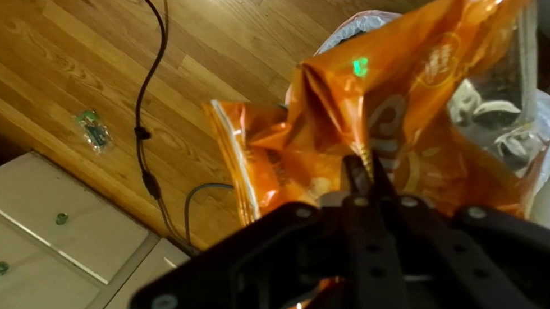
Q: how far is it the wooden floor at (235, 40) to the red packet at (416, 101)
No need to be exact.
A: The Euclidean distance from the wooden floor at (235, 40) to the red packet at (416, 101) measures 1005 millimetres.
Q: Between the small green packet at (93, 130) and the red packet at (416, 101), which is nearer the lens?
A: Of the red packet at (416, 101) and the small green packet at (93, 130), the camera is closer to the red packet.
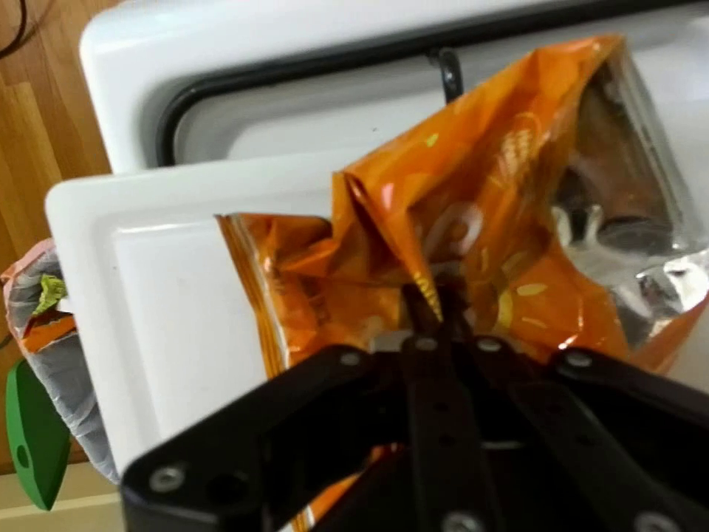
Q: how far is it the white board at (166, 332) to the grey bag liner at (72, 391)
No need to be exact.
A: The Euclidean distance from the white board at (166, 332) to the grey bag liner at (72, 391) measures 644 millimetres.
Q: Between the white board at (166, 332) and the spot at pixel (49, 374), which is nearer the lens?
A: Of the spot at pixel (49, 374) and the white board at (166, 332), the camera is closer to the white board at (166, 332).
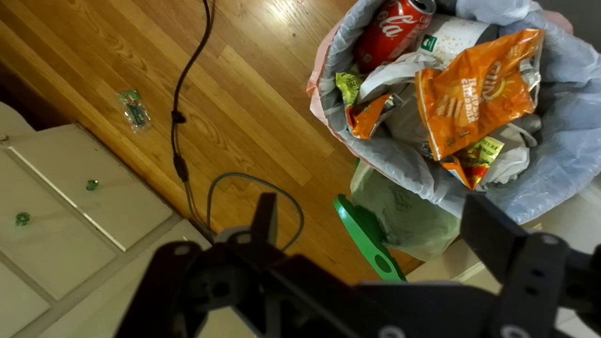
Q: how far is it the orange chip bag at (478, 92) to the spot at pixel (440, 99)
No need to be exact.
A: The Euclidean distance from the orange chip bag at (478, 92) to the spot at pixel (440, 99) measures 46 millimetres.
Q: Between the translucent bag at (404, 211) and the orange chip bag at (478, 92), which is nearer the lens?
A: Of the orange chip bag at (478, 92) and the translucent bag at (404, 211), the camera is closer to the orange chip bag.
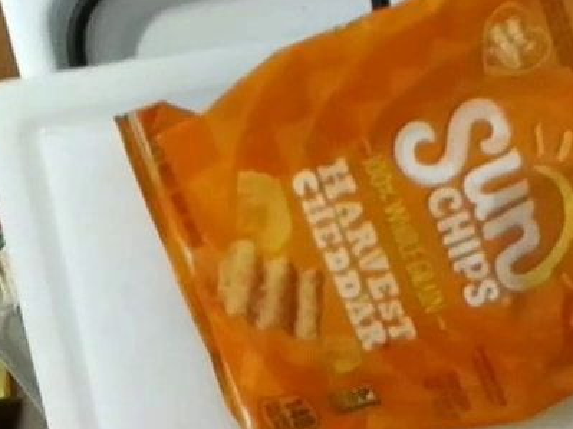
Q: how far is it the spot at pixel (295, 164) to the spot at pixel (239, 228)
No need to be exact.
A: The Euclidean distance from the spot at pixel (295, 164) to the spot at pixel (239, 228) measures 28 millimetres.
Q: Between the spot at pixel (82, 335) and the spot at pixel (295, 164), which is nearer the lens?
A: Of the spot at pixel (295, 164) and the spot at pixel (82, 335), the camera is closer to the spot at pixel (295, 164).
